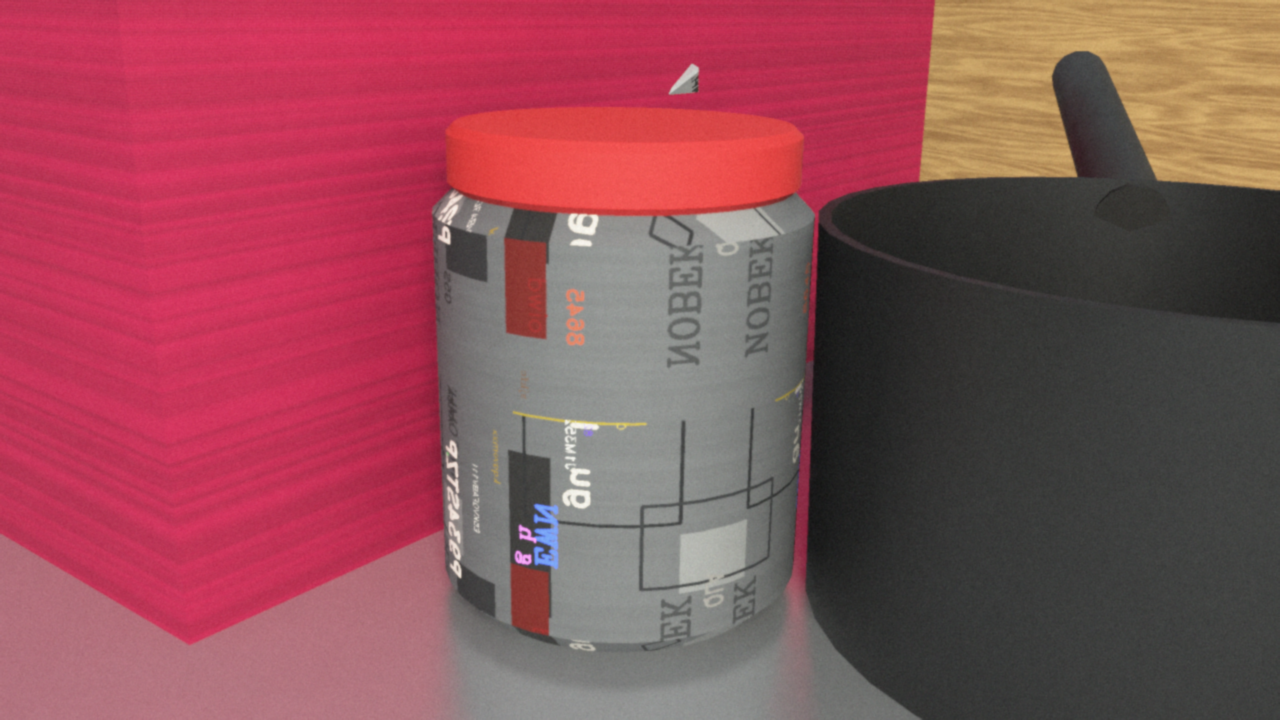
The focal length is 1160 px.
Operator: What's the camera's distance to point <750, 336>? Use centimetres. Digits only.
Robot: 24.8
Operator: The jar at <621, 369> is how far from the camera? Use centimetres. Digits only.
Robot: 24.0
Operator: What's the length of the vector from the jar at <621, 369> to point <138, 671>? Use centimetres. Digits only.
Robot: 12.7
Operator: How far from the camera would you say point <727, 307> is? Use centimetres. Digits only.
Robot: 24.3
Operator: Please report the distance between the lens and point <158, 437>. Use centimetres. Digits only.
Robot: 25.4
Operator: Depth reading at point <612, 317>? Use centimetres. Digits only.
Robot: 23.7
